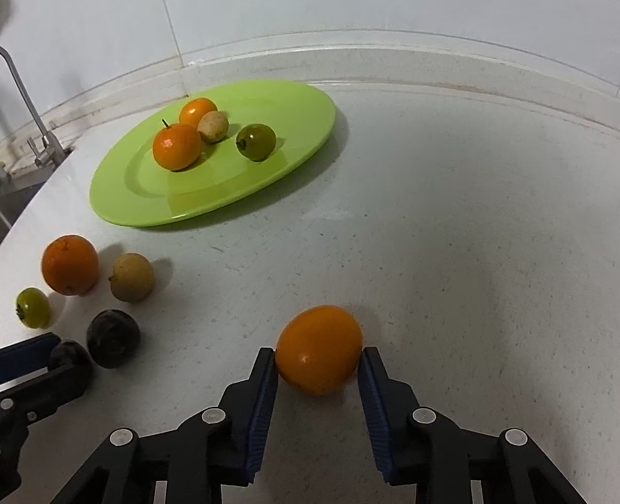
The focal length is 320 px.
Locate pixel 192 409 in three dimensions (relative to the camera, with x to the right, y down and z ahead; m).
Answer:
(-0.053, 0.068, 0.119)

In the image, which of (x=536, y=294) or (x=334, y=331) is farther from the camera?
(x=536, y=294)

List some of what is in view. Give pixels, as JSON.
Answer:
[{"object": "tap", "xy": [20, 84]}]

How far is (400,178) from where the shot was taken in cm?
20.0

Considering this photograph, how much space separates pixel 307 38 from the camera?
300 millimetres

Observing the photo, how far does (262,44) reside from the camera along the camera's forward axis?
0.31m

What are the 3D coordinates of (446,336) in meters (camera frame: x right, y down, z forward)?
(0.061, 0.037, 0.128)

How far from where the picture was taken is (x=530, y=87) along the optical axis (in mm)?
268

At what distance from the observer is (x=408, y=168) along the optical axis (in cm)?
20.7

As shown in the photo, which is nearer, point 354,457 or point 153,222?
point 354,457

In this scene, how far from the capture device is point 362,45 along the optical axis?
0.958ft

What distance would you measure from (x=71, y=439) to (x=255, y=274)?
0.14m

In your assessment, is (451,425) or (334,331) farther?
(334,331)

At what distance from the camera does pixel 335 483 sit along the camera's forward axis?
9.5cm

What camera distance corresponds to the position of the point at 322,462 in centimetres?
10.1

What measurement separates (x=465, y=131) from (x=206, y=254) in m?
0.23

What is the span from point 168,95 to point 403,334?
412 mm

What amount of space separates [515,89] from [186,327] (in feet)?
1.32
